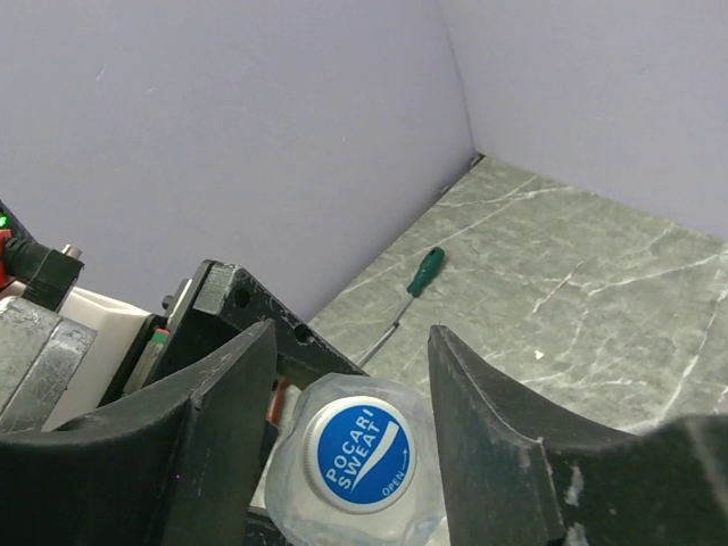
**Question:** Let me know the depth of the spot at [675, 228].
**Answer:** The camera is 26.1 in from the spot at [675, 228].

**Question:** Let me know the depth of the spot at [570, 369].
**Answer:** The camera is 23.7 in from the spot at [570, 369].

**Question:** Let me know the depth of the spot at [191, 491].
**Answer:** The camera is 3.2 in from the spot at [191, 491].

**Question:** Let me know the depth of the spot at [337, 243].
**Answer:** The camera is 32.0 in from the spot at [337, 243].

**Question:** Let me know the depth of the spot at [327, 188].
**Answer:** The camera is 29.8 in from the spot at [327, 188].

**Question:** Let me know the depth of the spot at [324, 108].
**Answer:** The camera is 27.6 in from the spot at [324, 108].

